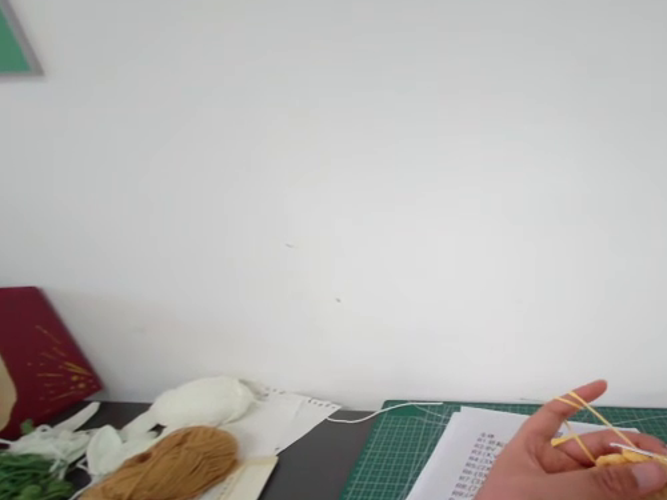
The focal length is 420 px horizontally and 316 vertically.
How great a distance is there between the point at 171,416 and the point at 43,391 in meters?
0.189

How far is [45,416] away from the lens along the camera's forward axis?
0.591m

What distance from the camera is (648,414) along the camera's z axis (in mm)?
380

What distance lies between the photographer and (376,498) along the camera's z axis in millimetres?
335

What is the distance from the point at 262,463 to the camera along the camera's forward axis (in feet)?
1.363

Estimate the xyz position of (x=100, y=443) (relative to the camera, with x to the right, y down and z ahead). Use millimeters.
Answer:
(-245, 278, 493)

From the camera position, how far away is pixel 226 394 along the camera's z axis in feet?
1.716

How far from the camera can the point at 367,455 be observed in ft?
1.314

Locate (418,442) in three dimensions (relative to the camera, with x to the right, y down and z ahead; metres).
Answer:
(0.083, 0.270, 0.404)

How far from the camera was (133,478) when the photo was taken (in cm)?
36.5

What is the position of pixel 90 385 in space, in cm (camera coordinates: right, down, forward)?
(-31.7, 24.7, 64.5)

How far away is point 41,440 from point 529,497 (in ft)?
1.714

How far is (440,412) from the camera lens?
0.457 m

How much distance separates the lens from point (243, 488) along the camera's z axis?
0.380m

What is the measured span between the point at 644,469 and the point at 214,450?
1.265ft
